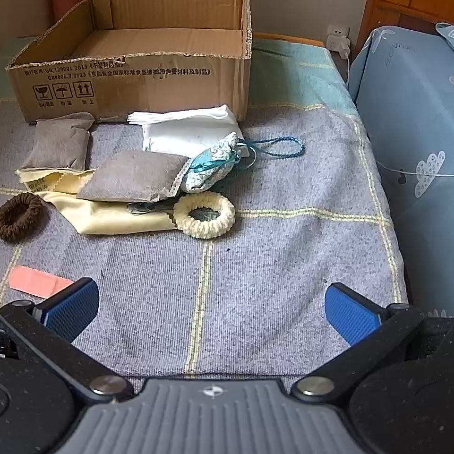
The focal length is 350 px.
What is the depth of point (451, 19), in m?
0.856
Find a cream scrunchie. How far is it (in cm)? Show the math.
Position in the image: (197, 228)
Edges: (173, 215), (234, 215)
Apparent span = 234 - 173 = 61 px
True span ~ 4.6 cm
Depth = focal length * true span / apparent span = 350 * 4.6 / 61 = 26.4 cm
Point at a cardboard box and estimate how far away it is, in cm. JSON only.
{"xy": [121, 77], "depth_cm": 31.5}
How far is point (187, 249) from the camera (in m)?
0.262
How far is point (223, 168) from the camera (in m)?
0.280
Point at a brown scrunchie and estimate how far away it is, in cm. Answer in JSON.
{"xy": [18, 215], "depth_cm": 27.3}
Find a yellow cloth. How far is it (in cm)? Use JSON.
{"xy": [58, 187], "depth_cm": 28.4}
